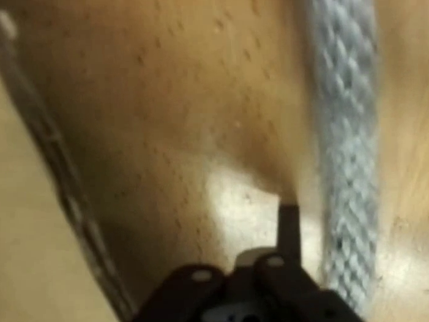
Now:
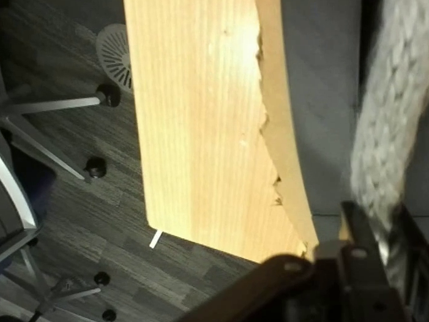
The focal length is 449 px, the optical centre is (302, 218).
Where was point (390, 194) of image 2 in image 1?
moved
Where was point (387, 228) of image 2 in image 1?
moved
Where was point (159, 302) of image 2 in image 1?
out of view
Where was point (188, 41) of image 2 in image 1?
out of view
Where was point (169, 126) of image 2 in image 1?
out of view
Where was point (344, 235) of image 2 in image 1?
on the gripper
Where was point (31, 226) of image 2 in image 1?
out of view
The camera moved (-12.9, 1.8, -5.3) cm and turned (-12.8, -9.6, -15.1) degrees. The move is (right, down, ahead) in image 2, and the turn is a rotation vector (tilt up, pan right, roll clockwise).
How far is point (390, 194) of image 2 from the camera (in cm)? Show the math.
In image 1: it moved, so can't triangulate
Estimated depth: about 15.5 cm
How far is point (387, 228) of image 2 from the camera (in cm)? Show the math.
In image 1: it moved, so can't triangulate
Estimated depth: about 16.1 cm
